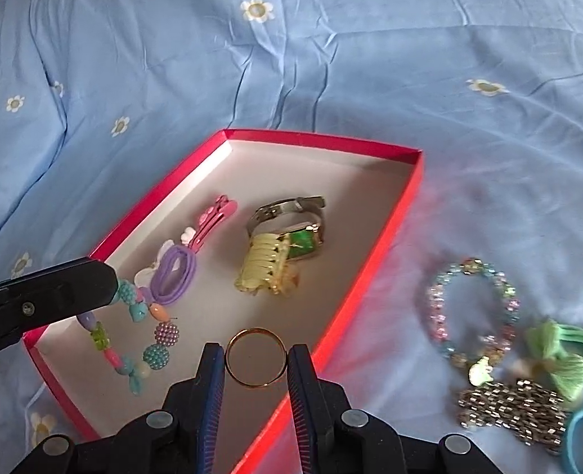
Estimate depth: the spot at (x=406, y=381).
155 millimeters

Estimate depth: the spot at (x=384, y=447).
66 millimeters

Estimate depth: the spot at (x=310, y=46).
427 millimeters

